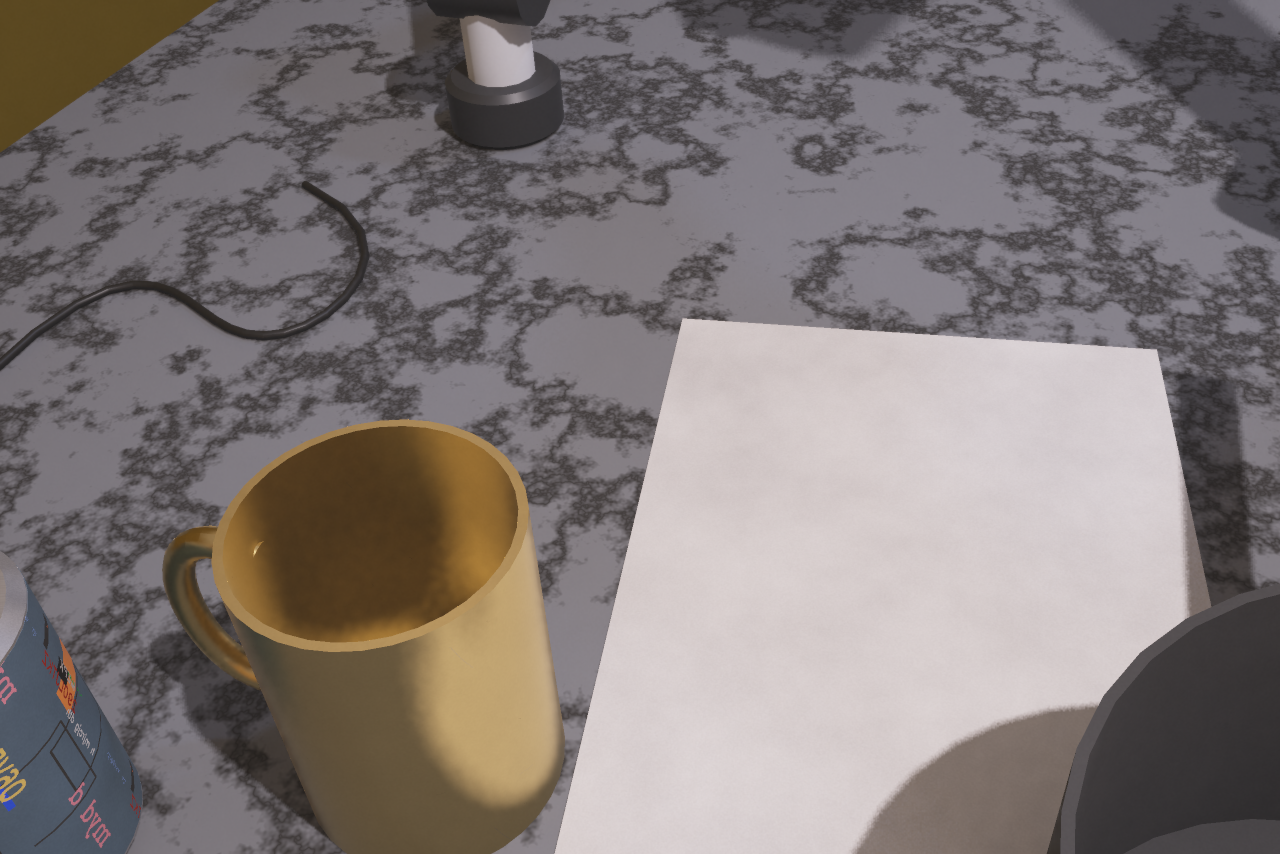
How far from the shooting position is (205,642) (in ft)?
1.335

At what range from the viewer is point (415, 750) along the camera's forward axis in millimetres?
349

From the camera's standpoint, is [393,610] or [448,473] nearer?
[448,473]

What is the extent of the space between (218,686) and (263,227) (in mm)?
312

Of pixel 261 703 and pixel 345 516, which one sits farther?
pixel 261 703

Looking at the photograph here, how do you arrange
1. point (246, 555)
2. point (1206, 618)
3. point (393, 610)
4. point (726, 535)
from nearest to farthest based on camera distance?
1. point (1206, 618)
2. point (246, 555)
3. point (393, 610)
4. point (726, 535)

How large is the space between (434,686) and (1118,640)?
255mm

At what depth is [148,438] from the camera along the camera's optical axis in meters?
0.555

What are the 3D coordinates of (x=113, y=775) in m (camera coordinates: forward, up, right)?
(0.390, -0.110, -0.166)

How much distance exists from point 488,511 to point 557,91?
1.325 ft

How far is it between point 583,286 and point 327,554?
0.260 m

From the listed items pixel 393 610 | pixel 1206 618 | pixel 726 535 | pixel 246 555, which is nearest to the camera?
pixel 1206 618

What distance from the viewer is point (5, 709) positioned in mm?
336

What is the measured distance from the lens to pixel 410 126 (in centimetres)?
75.8

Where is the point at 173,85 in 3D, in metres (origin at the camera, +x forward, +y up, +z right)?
(0.815, 0.225, -0.308)

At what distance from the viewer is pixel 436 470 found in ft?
1.282

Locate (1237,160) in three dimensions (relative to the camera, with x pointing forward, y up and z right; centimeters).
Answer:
(68.3, 14.7, 33.0)

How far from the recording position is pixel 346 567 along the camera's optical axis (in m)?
0.412

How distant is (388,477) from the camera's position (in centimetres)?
39.4

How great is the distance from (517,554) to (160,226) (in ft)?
1.457

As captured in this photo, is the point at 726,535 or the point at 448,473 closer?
the point at 448,473

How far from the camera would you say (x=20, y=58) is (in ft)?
2.488

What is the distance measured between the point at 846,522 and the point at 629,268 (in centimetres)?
20.4
